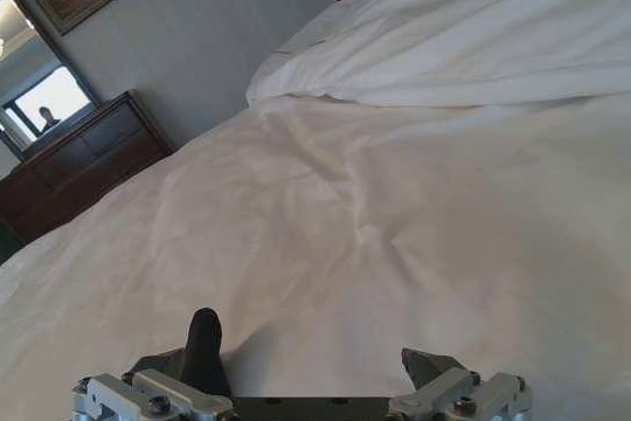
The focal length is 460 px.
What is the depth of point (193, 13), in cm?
311.4
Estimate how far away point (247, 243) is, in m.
0.529
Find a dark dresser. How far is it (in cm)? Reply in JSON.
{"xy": [116, 143], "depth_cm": 286.6}
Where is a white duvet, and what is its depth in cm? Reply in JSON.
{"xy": [346, 232], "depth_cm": 43.7}
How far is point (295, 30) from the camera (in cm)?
326.0
